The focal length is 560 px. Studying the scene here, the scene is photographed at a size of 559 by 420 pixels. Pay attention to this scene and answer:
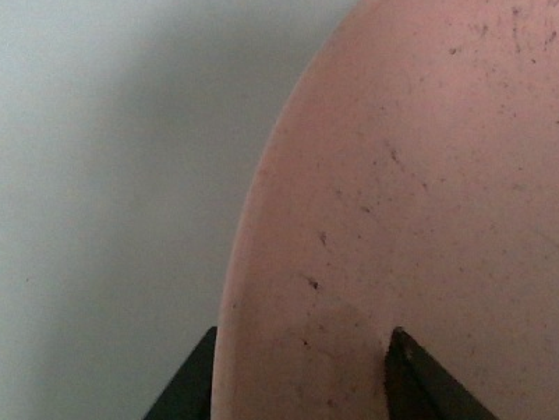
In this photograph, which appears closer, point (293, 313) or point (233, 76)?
point (293, 313)

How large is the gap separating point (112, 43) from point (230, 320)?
0.268ft

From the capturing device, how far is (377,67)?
0.11m

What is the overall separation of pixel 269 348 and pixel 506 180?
0.06 meters

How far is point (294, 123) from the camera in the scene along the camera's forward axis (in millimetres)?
94

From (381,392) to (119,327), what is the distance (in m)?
0.05

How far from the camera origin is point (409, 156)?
0.372 ft

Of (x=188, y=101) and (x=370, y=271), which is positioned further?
(x=188, y=101)

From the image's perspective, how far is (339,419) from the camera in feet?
0.31

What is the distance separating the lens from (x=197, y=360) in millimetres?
86

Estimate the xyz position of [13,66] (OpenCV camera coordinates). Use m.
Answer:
(-0.062, -0.033, 0.125)

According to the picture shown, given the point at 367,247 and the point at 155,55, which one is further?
the point at 155,55

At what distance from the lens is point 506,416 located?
0.10m

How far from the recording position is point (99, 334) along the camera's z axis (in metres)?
0.11

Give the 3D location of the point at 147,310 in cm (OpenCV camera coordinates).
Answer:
(-2.7, 2.0, 11.0)

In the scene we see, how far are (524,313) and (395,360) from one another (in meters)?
0.03

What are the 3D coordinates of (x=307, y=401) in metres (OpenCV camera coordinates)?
(0.005, 0.031, 0.092)

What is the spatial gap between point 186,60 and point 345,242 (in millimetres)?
61

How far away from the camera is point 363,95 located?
0.11 metres

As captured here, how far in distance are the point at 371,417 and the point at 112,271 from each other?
5.7 cm

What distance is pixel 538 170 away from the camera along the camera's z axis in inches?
4.76
